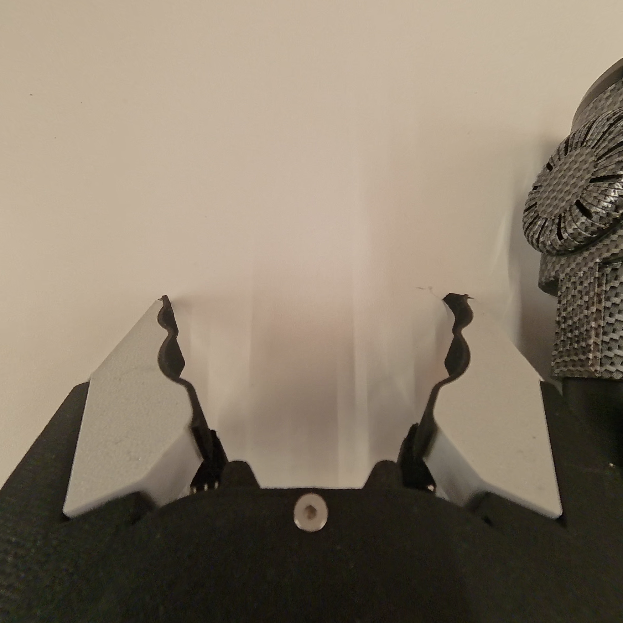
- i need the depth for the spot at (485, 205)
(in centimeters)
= 15.2
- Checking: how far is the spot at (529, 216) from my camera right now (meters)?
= 0.134
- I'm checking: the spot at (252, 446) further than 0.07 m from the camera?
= Yes.
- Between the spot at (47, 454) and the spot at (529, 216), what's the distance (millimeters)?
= 190
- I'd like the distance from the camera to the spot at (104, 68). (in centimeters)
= 17.3
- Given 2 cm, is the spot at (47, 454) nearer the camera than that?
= No.
